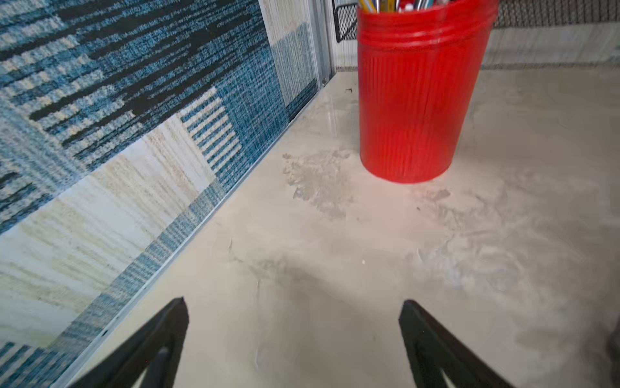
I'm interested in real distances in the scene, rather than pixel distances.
1. Find the distance between the point at (511, 40) and the point at (221, 293). Round it.
52 centimeters
2. Estimate the camera's range to the point at (300, 197). Round it.
27 centimeters
3. What's the depth to the point at (75, 296)? Round it.
24 centimeters
4. How far off is the point at (300, 197) from the point at (75, 296)? Round it.
27 centimeters
